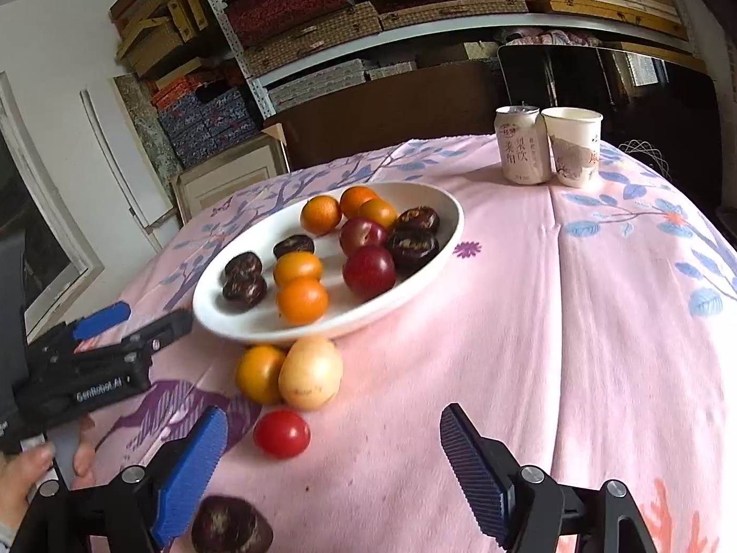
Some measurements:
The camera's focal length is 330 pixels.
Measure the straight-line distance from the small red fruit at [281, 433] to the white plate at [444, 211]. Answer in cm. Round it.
I'd say 23 centimetres.
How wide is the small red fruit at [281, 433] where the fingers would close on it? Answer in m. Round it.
About 0.03 metres, judging by the image.
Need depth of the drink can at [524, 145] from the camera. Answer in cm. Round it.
Close to 28 centimetres.
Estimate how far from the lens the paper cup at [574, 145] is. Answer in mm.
233 millimetres, roughly.
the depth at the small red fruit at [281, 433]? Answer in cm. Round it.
Somewhere near 16 centimetres.
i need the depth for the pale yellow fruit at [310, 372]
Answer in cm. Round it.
Roughly 18 centimetres.
